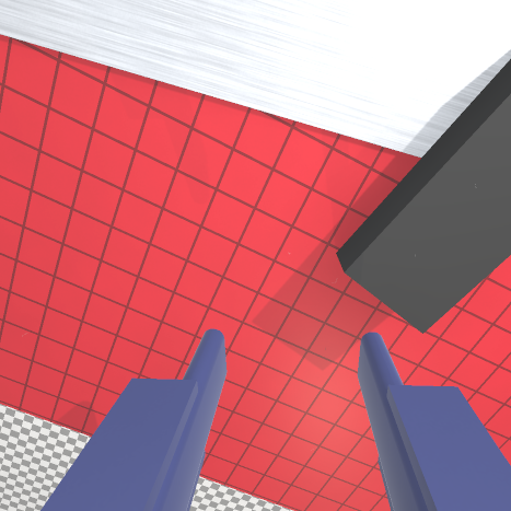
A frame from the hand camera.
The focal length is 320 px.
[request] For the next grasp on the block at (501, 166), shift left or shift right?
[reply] right
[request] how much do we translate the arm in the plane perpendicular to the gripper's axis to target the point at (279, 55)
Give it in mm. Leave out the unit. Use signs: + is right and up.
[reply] -7, 106
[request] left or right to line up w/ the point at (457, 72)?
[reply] right
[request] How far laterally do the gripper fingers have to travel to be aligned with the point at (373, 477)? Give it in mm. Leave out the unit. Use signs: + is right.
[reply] 54
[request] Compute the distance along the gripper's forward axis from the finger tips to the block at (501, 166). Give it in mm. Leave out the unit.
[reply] 25
